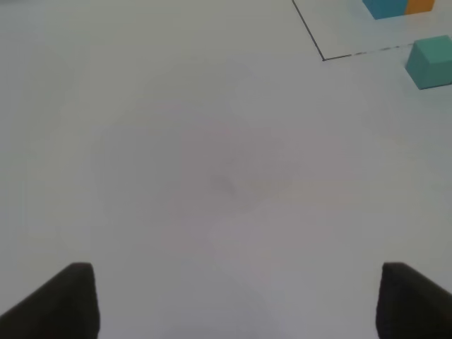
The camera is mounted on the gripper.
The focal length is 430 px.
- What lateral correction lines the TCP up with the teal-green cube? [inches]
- 8.4 inches right
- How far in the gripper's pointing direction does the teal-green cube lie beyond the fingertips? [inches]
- 14.6 inches
